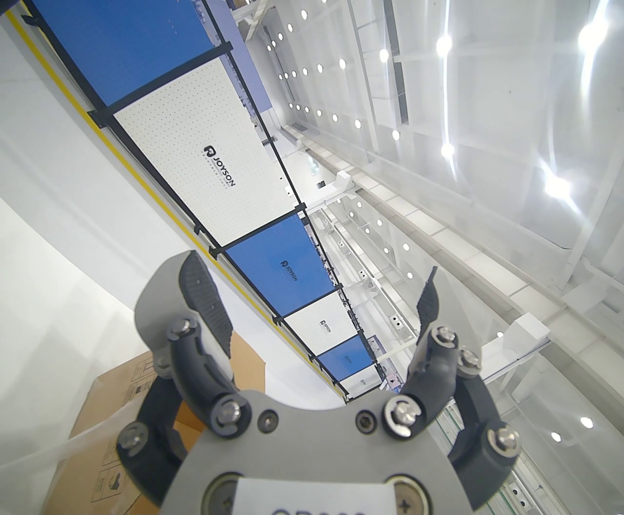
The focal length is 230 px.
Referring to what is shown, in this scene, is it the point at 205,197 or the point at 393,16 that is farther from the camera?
the point at 393,16

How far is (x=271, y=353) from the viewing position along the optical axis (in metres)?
2.920

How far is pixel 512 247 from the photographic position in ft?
27.455

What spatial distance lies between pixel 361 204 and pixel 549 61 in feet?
33.970

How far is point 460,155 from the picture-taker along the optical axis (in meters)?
8.819

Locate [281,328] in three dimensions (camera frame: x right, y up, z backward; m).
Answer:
(-0.573, -1.113, -3.622)

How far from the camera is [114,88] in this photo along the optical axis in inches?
63.38

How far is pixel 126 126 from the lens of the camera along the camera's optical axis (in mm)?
1766

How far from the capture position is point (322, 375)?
466.2 centimetres

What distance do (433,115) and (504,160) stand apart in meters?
3.364

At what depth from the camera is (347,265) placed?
1351.4cm

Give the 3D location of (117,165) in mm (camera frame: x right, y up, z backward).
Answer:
(-1516, 697, -1672)

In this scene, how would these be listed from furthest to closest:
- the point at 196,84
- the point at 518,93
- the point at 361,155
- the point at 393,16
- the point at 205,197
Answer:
the point at 361,155
the point at 393,16
the point at 518,93
the point at 205,197
the point at 196,84

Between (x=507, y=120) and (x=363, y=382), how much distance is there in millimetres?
8757

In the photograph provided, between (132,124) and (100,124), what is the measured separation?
221 millimetres

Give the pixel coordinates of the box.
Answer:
(122, 390)

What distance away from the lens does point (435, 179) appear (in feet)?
34.436

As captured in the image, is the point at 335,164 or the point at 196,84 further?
the point at 335,164
